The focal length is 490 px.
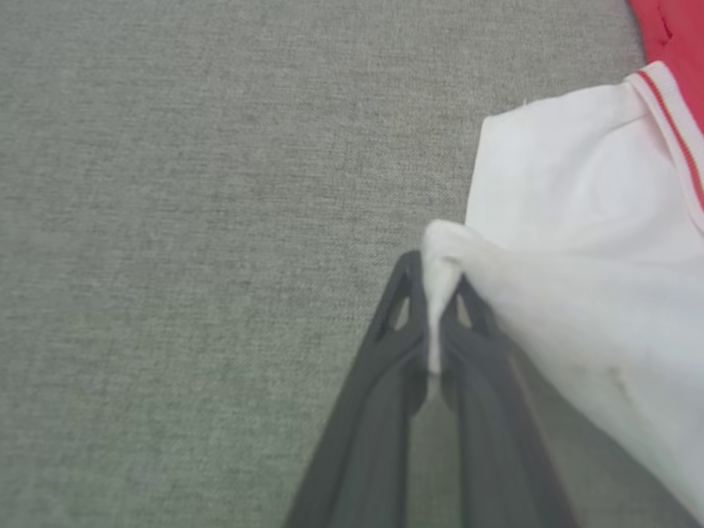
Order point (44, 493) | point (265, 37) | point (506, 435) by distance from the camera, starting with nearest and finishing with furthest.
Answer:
point (506, 435) → point (44, 493) → point (265, 37)

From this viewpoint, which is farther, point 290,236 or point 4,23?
point 4,23

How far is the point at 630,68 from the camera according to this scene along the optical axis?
16.4 cm

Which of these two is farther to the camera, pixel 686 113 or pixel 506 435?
pixel 686 113

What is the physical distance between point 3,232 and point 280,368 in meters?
0.096

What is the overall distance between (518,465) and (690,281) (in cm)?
8.9

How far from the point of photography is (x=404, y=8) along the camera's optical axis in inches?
7.49

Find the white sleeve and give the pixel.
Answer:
[614,284]

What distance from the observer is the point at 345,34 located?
18.6cm

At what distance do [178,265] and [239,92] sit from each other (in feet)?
0.216

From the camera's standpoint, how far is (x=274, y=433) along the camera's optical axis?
132mm

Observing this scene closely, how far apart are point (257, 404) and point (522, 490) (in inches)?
3.47

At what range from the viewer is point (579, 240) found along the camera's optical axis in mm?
133

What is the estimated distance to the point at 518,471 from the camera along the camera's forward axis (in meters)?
0.061

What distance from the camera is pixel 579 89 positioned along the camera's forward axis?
0.530 feet

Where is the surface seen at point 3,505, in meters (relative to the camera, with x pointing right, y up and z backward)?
(-0.083, -0.058, -0.135)

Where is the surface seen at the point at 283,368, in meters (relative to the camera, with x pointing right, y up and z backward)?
(-0.017, -0.027, -0.137)

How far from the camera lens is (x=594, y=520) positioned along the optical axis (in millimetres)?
114
